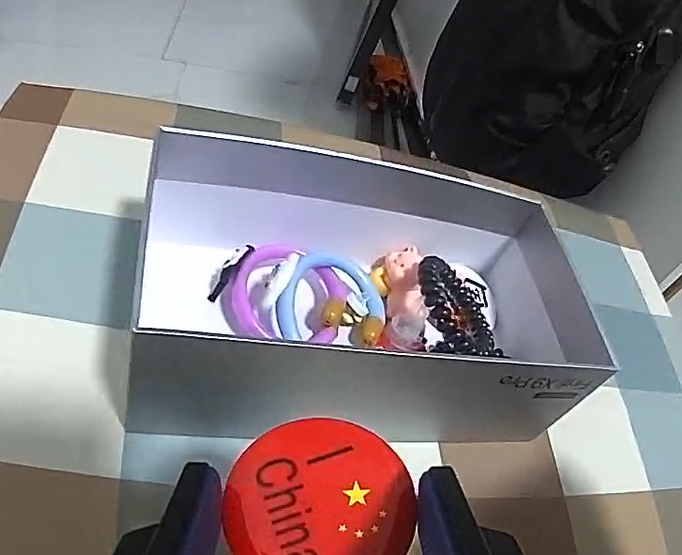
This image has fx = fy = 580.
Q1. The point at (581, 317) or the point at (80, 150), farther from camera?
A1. It's the point at (80, 150).

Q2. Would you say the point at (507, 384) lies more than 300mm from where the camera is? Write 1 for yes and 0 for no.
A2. 0

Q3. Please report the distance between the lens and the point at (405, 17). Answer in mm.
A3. 1377mm or so.

